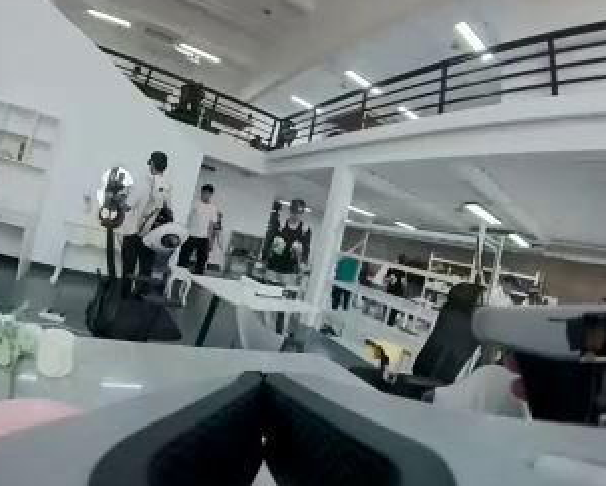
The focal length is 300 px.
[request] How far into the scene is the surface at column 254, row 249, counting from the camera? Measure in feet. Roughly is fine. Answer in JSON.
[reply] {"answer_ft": 23}
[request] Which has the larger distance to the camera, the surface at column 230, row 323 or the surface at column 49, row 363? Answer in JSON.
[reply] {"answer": "surface at column 230, row 323"}
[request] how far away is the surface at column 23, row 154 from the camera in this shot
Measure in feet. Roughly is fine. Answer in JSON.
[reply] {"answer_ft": 8}
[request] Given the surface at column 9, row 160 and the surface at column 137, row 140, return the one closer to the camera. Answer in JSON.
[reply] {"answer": "surface at column 9, row 160"}
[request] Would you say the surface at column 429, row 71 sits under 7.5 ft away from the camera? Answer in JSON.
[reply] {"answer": false}
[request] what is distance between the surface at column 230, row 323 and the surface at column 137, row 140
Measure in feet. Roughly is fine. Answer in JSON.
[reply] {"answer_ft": 9}
